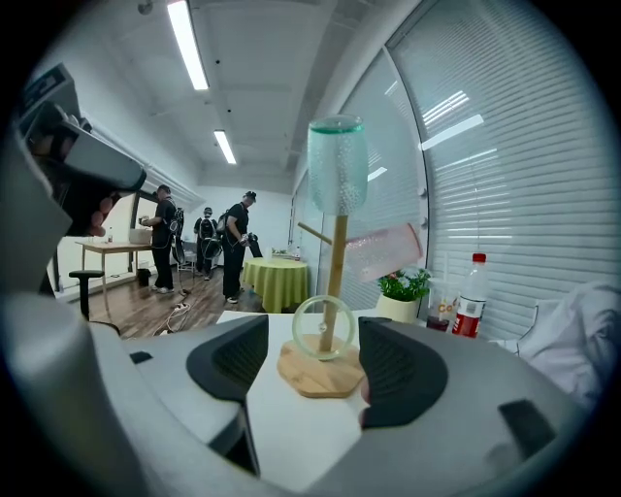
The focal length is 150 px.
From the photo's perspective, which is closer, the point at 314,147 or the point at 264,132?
the point at 314,147

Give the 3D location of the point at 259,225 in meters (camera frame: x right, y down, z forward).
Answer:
(-1.578, -0.578, 4.198)

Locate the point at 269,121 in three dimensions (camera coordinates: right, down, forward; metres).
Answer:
(-0.909, -2.590, 2.478)

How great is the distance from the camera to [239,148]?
3289 mm

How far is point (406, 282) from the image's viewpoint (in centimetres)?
37.5

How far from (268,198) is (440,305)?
4.604 meters

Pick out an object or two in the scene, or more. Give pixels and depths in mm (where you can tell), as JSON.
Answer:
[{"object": "pink cup", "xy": [383, 251], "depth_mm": 195}, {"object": "green cup", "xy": [339, 170], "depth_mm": 133}, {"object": "clear cup", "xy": [323, 327]}]

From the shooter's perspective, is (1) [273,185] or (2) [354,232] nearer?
(2) [354,232]

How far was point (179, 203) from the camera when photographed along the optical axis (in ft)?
10.539

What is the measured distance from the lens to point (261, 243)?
4.208 meters

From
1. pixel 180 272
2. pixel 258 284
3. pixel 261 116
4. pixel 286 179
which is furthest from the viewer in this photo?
pixel 286 179

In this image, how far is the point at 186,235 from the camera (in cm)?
369.7

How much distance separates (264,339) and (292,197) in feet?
15.192

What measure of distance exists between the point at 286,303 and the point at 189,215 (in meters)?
4.450

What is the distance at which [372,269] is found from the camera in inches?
8.01

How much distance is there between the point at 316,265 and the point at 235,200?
3.788m

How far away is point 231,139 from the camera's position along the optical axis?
2857mm

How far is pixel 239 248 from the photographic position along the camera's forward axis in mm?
2071
